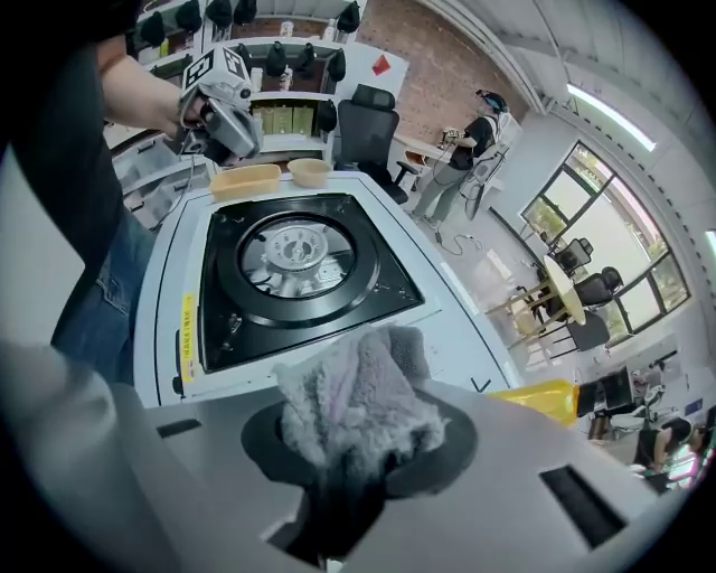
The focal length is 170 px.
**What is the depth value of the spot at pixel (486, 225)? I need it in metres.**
About 2.674 m.

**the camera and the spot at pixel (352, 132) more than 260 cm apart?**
no

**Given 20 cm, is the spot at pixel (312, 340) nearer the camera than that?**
yes

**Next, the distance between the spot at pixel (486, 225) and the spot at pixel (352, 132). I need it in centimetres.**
Just about 290.4 cm.

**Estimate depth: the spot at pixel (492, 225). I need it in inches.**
It's about 111.1 in away.

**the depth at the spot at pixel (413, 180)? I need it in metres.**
2.059 m from the camera.

